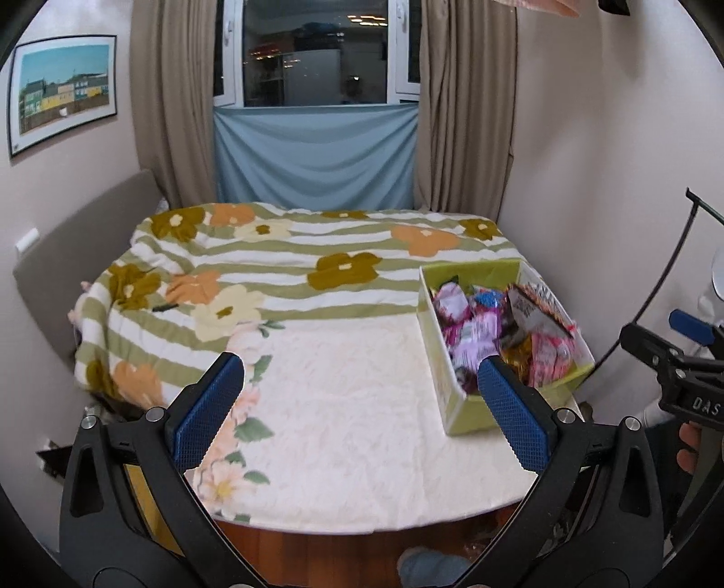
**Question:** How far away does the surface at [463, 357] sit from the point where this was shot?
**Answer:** 35.6cm

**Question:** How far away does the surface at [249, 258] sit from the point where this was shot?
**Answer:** 107.9cm

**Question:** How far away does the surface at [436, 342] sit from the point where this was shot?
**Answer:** 42.7cm

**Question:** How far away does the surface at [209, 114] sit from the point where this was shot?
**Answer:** 119.0cm

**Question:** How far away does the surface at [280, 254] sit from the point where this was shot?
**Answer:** 109.7cm

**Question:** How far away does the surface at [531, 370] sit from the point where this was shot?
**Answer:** 33.9cm

